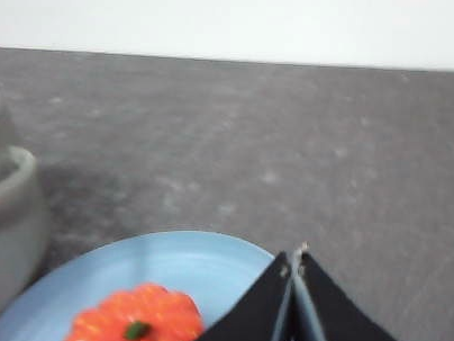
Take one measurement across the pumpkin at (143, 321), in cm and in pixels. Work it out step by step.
Real size ≈ 6.8 cm
Opposite edges: (72, 323), (202, 321)
Size in the image = √((202 − 72)² + (323 − 321)²) = 130 px
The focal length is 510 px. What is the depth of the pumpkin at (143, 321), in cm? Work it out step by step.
Distance from the camera = focal length × real size ÷ size in the image = 510 × 6.8 ÷ 130 = 26.7 cm
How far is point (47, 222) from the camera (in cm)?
38.5
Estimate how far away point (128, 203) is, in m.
0.473
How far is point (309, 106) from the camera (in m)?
0.647
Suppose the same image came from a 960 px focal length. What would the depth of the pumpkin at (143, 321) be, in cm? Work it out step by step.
Distance from the camera = focal length × real size ÷ size in the image = 960 × 6.8 ÷ 130 = 50.2 cm
